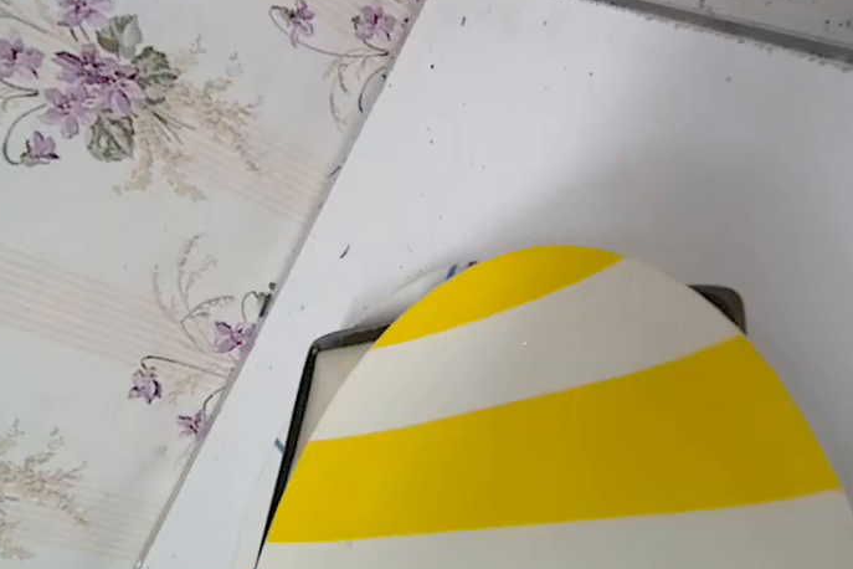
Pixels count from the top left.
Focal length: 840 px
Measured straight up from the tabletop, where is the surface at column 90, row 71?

About 4.5 inches

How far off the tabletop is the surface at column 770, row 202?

About 0.0 inches

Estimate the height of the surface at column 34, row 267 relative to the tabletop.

About 4.0 inches

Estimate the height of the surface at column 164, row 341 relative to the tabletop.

About 0.8 inches

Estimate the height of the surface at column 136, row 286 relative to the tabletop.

About 1.9 inches

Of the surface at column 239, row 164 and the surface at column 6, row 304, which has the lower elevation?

The surface at column 239, row 164

